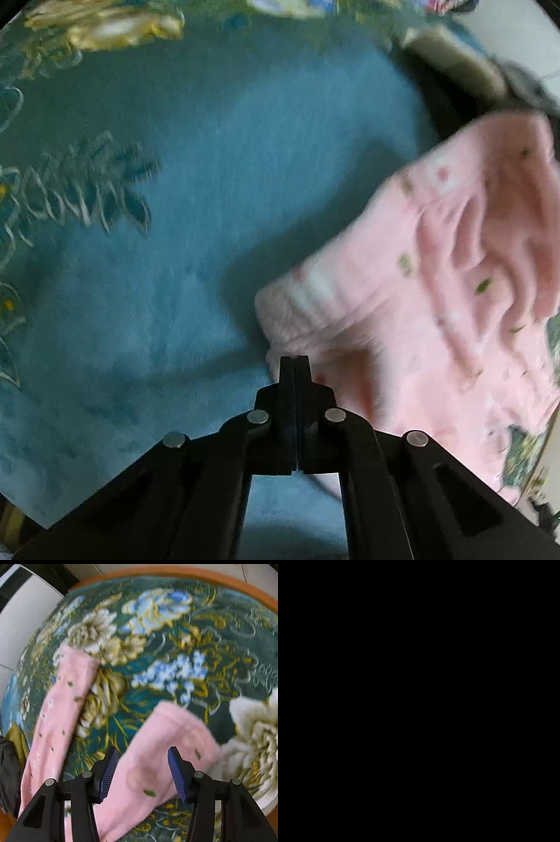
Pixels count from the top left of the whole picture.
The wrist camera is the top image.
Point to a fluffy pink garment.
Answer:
(441, 280)

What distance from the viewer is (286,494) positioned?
0.145 meters

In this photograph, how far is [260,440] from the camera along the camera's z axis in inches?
2.70

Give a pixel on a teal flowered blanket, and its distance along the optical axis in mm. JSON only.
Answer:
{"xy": [204, 181], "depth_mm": 147}

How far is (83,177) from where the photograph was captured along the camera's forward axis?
0.118 metres

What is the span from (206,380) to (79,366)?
0.253 ft

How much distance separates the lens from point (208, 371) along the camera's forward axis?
13.9 centimetres

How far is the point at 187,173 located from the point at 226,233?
0.146 ft

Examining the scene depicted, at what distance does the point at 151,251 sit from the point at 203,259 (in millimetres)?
30

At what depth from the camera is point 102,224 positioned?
0.403ft

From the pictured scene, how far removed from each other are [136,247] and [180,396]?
0.087 m

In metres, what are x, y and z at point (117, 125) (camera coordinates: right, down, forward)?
(-0.107, -0.103, 0.126)

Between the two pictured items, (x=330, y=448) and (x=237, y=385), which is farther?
(x=237, y=385)

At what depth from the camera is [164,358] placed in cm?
13.0

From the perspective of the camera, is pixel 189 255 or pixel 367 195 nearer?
pixel 189 255

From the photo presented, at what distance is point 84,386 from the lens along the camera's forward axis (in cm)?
11.0

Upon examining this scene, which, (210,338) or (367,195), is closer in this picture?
(210,338)

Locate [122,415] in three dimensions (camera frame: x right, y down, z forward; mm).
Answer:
(-91, 75, 117)

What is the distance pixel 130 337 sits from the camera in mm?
125
